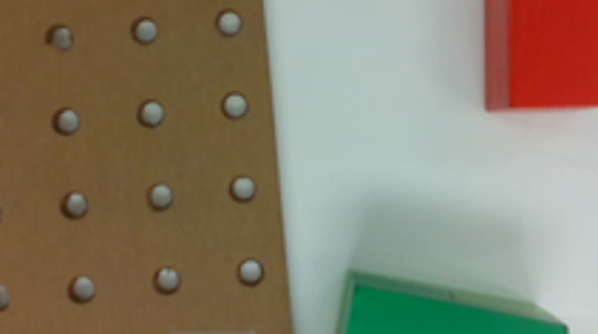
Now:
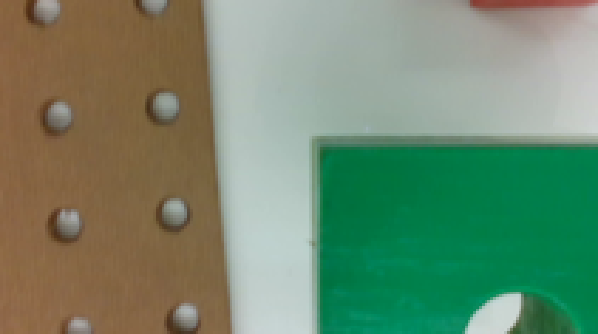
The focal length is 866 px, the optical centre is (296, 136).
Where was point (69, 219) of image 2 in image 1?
[169, 276]
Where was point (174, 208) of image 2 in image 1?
[251, 267]
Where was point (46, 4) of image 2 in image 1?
[152, 109]
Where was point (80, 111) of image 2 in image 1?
[178, 192]
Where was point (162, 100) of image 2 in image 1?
[241, 183]
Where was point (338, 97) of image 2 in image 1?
[377, 181]
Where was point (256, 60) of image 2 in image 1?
[314, 152]
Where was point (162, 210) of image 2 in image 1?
[242, 269]
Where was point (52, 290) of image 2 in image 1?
[155, 331]
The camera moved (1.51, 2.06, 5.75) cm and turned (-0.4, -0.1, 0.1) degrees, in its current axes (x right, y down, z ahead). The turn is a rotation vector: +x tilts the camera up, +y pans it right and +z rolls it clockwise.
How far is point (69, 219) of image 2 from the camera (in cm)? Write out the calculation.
In image 1: (169, 276)
Lens distortion: small
With the camera's turn undone = (169, 276) rotated by (0.4, 0.1, -0.1) degrees = (171, 270)
Disparity in x = 171 - 69 = 102 px
Pixels from centre = 171 - 296 = -125 px
Depth = (focal length × move right - pixels from centre × move ahead) / disparity = (866 × 1.51 - (-125) × 5.75) / 102 = (1307.66 - (-718.75)) / 102 = 2026.41 / 102 = 19.9 cm
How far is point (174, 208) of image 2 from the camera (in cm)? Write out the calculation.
In image 1: (251, 267)
Lens distortion: small
With the camera's turn undone = (251, 267) rotated by (0.4, 0.1, -0.1) degrees = (253, 261)
Disparity in x = 253 - 174 = 79 px
Pixels from centre = 253 - 296 = -43 px
Depth = (focal length × move right - pixels from centre × move ahead) / disparity = (866 × 1.51 - (-43) × 5.75) / 79 = (1307.66 - (-247.25)) / 79 = 1554.91 / 79 = 19.7 cm
